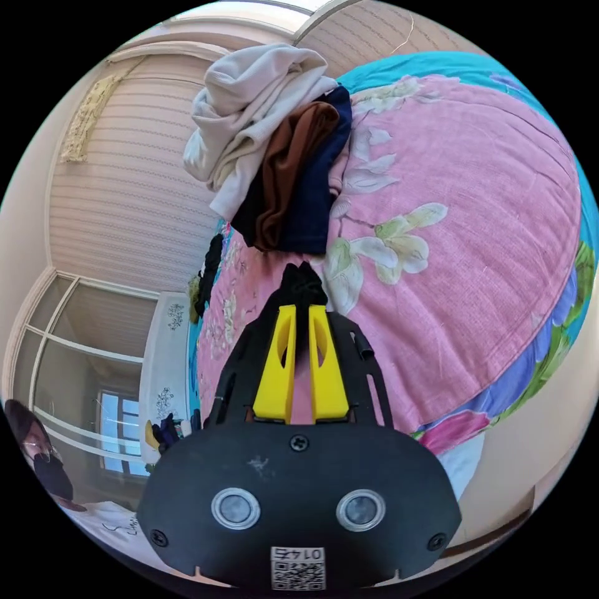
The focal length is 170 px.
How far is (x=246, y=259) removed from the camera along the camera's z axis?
1.555 feet

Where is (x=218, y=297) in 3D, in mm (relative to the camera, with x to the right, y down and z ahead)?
(-341, -31, 687)

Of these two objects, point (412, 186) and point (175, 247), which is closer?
point (412, 186)

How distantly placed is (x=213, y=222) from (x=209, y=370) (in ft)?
5.15

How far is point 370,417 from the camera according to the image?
0.05 m

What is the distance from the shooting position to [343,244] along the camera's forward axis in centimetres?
18.4

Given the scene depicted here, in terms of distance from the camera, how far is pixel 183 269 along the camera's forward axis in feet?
5.93

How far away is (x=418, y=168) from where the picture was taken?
0.12 m

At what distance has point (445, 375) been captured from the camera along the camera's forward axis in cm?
9.4

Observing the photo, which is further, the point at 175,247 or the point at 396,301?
the point at 175,247

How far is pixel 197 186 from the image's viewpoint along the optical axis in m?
1.28

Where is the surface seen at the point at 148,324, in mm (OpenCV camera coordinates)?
(-1769, 219, 1587)

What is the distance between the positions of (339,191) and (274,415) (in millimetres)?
250

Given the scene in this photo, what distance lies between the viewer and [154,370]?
1.21 m

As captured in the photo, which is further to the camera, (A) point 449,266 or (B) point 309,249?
(B) point 309,249

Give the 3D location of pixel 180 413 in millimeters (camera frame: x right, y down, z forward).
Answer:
(-1005, 912, 1099)

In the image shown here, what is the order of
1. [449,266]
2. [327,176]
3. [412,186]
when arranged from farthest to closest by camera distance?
[327,176] > [412,186] > [449,266]

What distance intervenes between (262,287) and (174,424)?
1125 millimetres

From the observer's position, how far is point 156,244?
1.46 meters

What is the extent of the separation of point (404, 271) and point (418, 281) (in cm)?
1.5

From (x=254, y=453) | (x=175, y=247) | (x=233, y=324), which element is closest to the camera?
(x=254, y=453)

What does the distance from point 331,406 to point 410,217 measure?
161mm

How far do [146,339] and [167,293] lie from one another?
67.4 centimetres
